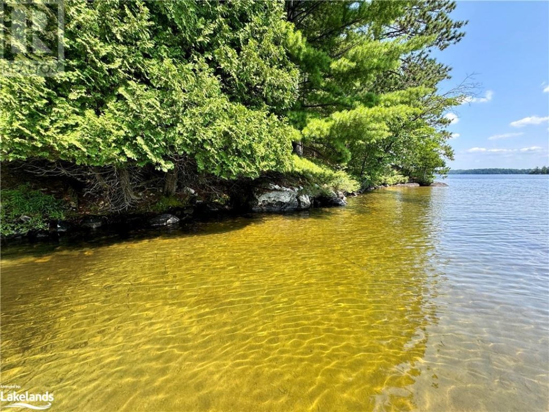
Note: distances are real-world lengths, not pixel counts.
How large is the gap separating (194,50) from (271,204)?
304 inches

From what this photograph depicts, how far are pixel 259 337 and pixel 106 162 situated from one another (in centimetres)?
667

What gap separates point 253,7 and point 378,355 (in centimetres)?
1199

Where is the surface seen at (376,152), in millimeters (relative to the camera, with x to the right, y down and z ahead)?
(10004, -5214, 22766)

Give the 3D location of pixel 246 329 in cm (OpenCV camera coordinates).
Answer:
(-39, 174, 327)

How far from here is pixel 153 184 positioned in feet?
35.0

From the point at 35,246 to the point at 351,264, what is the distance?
8837mm

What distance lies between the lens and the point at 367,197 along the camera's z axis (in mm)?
20734

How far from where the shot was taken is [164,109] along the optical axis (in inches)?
276

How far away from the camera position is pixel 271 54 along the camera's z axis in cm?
978

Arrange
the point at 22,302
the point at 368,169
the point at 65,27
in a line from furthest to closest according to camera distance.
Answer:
the point at 368,169 > the point at 65,27 > the point at 22,302

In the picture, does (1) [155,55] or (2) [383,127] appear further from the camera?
(2) [383,127]

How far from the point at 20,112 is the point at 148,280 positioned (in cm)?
514

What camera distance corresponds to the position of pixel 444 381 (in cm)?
241

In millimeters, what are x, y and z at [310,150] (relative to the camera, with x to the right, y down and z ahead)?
(2396, -3636, 15289)

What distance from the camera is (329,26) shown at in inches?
464

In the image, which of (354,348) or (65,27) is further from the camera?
(65,27)

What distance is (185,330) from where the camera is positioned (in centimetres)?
326

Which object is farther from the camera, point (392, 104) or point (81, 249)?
point (392, 104)

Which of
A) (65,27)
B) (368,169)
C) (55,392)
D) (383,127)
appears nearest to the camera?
(55,392)

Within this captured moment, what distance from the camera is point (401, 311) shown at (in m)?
3.66

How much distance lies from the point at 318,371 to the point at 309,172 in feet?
31.6

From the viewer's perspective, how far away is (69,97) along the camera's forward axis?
620 cm
